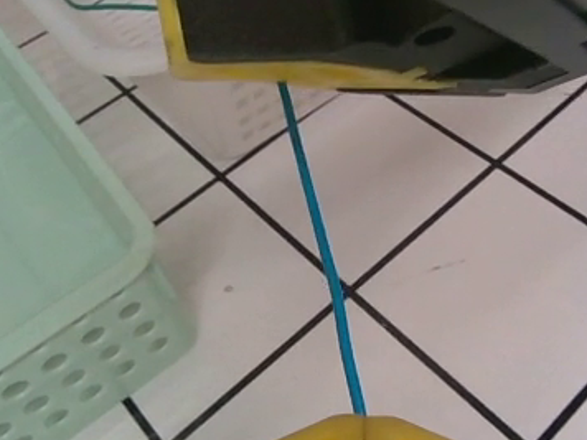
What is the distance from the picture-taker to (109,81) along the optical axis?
0.410 m

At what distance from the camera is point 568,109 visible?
1.073ft

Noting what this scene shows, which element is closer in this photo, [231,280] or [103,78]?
[231,280]

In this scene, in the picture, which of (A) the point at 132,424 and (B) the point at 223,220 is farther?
(B) the point at 223,220

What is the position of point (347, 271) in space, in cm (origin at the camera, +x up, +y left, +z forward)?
(-2.3, -2.5, 29.5)

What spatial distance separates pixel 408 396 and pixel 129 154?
205 mm

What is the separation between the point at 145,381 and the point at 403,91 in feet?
0.637

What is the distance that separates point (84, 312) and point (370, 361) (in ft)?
0.380

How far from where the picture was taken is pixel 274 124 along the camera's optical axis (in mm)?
336

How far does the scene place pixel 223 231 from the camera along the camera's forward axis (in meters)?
0.322

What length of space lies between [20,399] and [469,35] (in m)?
0.206

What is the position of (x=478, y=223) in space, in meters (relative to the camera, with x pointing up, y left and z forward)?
(-0.002, -0.086, 0.296)

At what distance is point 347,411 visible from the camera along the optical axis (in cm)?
25.7

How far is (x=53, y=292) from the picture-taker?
31.7cm

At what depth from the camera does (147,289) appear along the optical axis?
23.6 centimetres

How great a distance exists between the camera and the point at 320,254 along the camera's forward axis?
0.972 feet

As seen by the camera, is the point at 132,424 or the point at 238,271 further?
the point at 238,271
